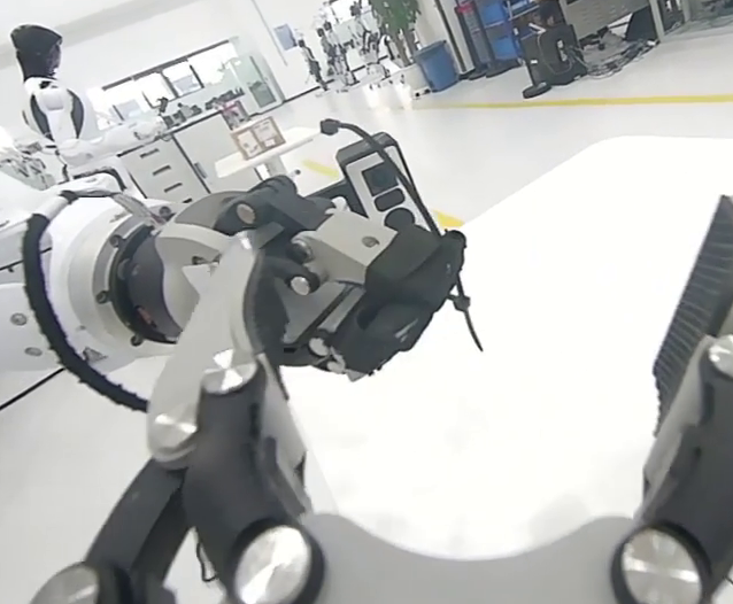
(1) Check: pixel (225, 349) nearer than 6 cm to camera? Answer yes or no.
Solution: No.
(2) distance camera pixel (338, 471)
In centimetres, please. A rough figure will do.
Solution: The camera is 44 cm from pixel (338, 471).
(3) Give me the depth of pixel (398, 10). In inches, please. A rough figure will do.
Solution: 190 in from the camera.
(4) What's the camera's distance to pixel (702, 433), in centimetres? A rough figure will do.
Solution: About 7 cm from the camera.
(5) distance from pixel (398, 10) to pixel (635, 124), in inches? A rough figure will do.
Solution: I get 132 in.
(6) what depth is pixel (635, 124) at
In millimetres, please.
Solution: Roughly 2392 mm.
